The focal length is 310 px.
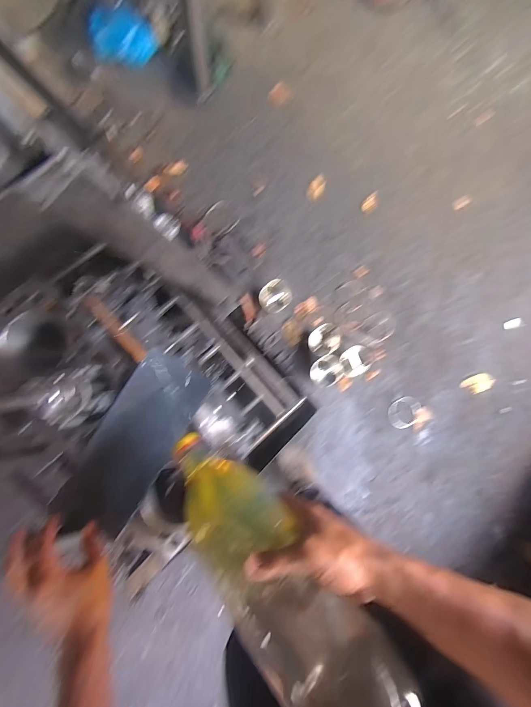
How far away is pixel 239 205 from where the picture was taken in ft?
3.490

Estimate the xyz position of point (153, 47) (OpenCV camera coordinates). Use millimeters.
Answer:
(-359, -981, 1000)

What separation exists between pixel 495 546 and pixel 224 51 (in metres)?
1.948

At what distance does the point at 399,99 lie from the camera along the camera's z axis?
1141mm

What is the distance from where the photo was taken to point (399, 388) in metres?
1.097

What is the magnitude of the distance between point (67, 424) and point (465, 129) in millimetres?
1592

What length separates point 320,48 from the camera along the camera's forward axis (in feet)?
3.712

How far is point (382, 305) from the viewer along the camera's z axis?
1.111 m

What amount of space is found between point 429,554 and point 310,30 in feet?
6.138

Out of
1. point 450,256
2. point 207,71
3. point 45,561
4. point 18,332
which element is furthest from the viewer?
point 450,256

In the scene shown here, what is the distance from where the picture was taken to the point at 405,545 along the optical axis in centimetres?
103.4

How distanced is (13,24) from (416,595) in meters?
1.620

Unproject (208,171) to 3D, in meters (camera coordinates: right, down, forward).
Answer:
(-0.193, -0.611, 1.049)

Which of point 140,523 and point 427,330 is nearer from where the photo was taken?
point 140,523

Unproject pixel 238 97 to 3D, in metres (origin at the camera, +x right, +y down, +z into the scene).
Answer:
(-0.092, -0.869, 1.060)

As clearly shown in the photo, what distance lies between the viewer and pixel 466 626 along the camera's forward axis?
0.258 metres

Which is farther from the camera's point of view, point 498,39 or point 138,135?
point 498,39

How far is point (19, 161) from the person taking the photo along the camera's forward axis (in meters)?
0.221

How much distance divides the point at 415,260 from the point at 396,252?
6.9 cm

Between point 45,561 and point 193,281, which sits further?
point 193,281

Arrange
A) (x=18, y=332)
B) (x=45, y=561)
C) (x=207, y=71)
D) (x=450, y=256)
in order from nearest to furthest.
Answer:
(x=45, y=561), (x=18, y=332), (x=207, y=71), (x=450, y=256)

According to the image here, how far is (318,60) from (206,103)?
463 millimetres

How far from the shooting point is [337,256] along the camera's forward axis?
1101 mm
